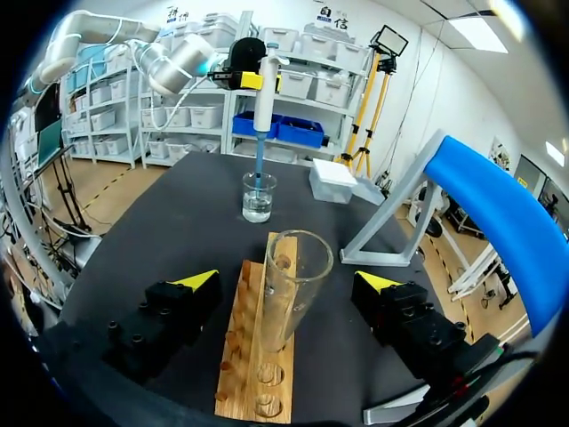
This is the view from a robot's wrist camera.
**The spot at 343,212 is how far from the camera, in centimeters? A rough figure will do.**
roughly 46 cm

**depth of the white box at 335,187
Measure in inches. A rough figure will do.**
roughly 18 in

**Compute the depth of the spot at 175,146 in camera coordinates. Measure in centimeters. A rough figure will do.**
roughly 167 cm

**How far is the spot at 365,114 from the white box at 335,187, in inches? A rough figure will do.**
roughly 77 in

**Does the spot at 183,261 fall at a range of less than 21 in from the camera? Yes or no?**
yes

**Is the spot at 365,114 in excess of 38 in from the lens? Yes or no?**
yes

